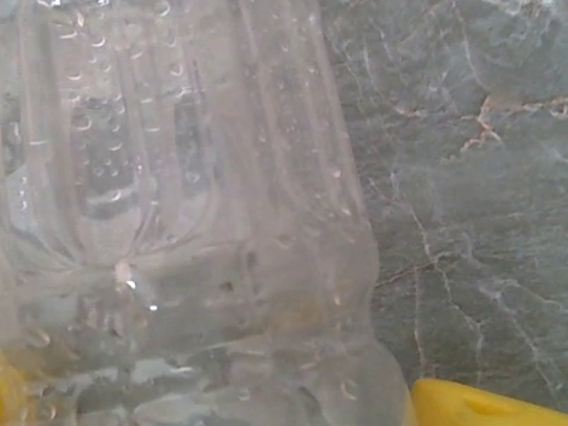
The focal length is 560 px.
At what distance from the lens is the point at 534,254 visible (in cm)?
12.0

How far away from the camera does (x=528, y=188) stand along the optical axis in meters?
0.122

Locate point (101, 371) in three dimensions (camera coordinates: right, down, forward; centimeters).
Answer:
(-2.6, 2.2, 7.6)

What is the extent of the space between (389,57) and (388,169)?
2.7 centimetres

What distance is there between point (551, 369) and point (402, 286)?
32 millimetres

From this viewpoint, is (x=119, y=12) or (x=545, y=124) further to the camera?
(x=545, y=124)

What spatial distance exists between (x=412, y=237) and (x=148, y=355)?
0.071m

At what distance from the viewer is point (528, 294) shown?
11.9 centimetres

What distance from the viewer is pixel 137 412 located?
74 mm

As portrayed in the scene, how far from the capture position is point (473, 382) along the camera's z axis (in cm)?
11.9

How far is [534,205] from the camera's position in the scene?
0.397 feet

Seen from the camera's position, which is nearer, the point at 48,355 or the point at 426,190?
the point at 48,355

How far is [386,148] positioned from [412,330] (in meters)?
0.041

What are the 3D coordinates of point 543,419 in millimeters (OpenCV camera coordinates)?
(35, 28, 79)

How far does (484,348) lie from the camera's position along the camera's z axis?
120 mm

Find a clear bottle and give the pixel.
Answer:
(165, 216)

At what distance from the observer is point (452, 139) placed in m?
0.127
